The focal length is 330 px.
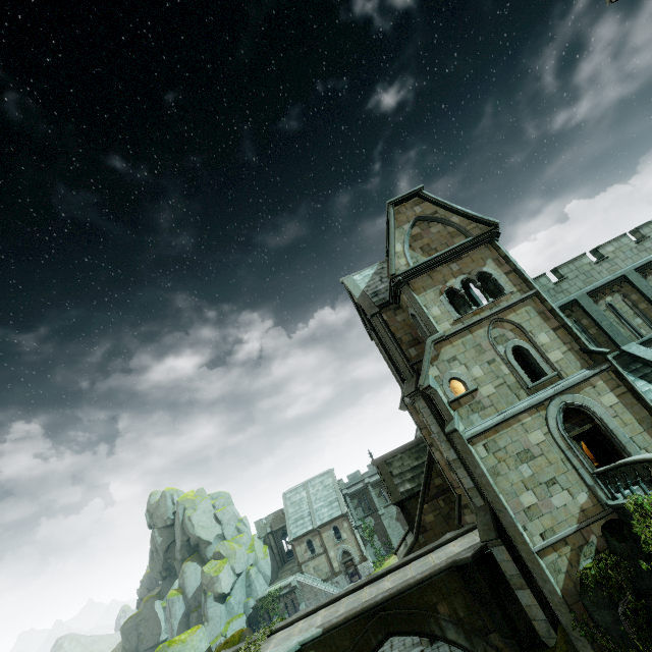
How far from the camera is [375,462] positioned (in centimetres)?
2572

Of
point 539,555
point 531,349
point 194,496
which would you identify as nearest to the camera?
point 539,555

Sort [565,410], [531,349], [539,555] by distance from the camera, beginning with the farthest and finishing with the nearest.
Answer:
[531,349], [565,410], [539,555]

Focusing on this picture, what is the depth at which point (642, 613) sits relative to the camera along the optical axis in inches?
424

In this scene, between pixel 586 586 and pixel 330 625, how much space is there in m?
10.3

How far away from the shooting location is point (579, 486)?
1319 cm

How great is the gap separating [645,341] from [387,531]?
4141cm

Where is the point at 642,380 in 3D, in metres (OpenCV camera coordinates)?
(15.43, 2.66, 15.91)

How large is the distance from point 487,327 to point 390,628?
46.9 feet

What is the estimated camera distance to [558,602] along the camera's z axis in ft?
39.0

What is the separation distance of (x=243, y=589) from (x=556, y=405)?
46563 mm

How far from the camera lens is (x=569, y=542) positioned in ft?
41.2

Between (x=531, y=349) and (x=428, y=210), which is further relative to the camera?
(x=428, y=210)

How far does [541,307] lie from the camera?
16.4 m

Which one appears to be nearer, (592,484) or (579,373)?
(592,484)

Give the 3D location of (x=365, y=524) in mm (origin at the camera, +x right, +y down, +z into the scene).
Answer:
(5715, 28871, 47500)

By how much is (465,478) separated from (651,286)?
15087mm

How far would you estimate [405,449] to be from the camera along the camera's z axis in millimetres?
25719

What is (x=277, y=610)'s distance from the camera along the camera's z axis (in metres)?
39.5

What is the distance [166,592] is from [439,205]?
75955 millimetres

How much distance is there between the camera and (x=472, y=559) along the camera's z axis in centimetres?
1427

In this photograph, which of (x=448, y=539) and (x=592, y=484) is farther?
(x=448, y=539)

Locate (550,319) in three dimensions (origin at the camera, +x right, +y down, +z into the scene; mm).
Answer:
(11122, -328, 16141)
